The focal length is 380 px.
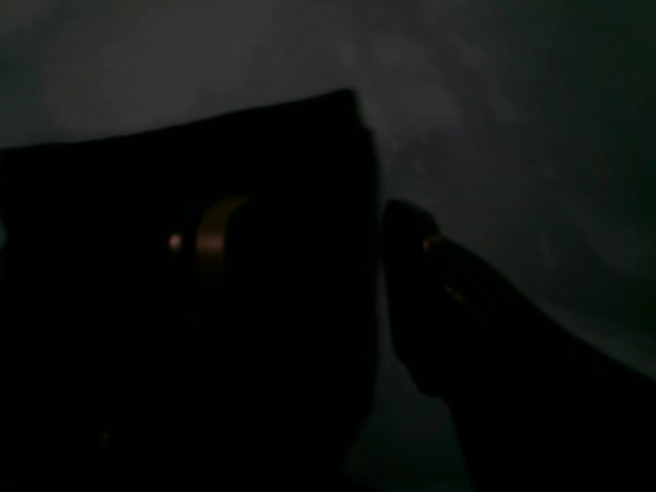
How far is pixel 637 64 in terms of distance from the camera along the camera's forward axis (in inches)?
3.81

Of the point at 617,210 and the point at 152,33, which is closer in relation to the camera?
the point at 617,210

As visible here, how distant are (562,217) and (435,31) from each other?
0.07m

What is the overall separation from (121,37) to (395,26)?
0.11 meters

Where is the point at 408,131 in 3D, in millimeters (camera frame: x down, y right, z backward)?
(-35, 24, -114)

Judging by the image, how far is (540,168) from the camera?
0.337ft

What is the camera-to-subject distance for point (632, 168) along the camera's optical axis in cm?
9.7

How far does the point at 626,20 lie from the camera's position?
0.10m

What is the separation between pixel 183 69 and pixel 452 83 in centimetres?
9.7

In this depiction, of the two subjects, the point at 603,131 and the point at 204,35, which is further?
the point at 204,35

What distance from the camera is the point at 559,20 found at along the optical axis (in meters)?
0.10

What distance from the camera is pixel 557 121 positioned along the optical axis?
10.2cm

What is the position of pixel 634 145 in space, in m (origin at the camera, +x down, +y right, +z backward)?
(-0.025, 0.078, -0.097)

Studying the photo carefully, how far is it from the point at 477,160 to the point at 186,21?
0.383ft

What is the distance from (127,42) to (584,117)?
0.16m

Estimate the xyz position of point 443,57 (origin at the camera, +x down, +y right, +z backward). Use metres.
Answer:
(-0.056, 0.034, -0.112)

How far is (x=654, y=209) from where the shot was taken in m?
0.10

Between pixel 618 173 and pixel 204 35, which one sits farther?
pixel 204 35

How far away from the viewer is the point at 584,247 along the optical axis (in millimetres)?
100

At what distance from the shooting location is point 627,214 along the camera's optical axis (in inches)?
3.81

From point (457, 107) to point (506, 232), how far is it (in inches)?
1.52
